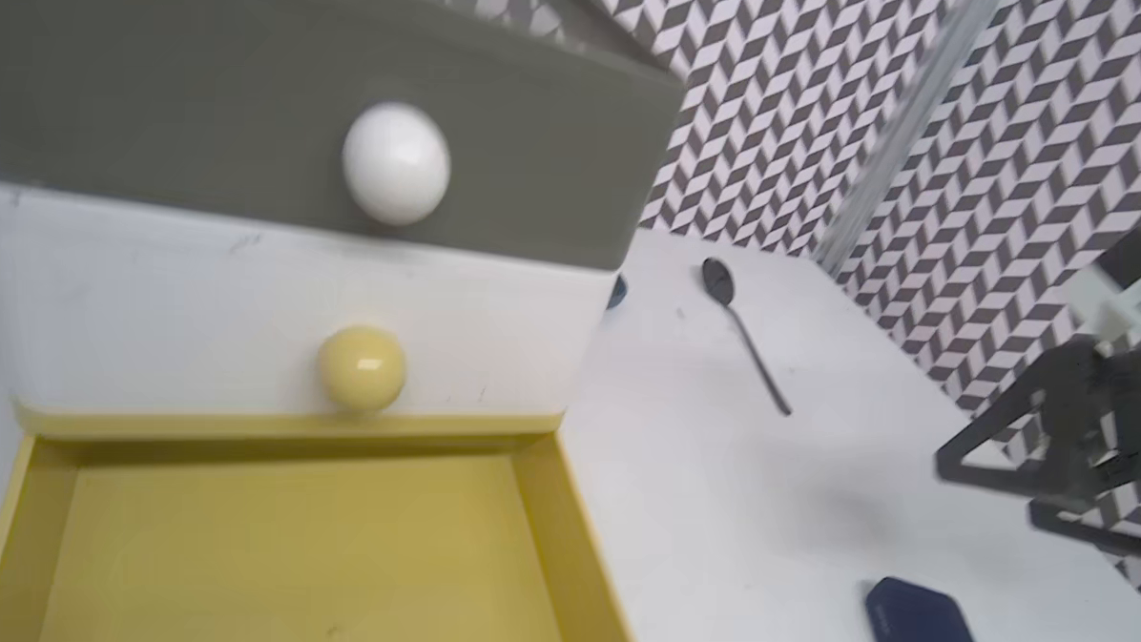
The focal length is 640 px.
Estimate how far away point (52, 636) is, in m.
0.23
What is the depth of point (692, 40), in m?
0.66
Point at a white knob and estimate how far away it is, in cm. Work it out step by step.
Pixel: (394, 155)
Edge pixels: (346, 174), (447, 152)
Size in pixels = √((447 - 346)² + (174 - 152)²) = 103 px
Real size ≈ 3.0 cm
Depth = focal length × real size / size in pixels = 640 × 3.0 / 103 = 18.6 cm
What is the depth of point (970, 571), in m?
0.48
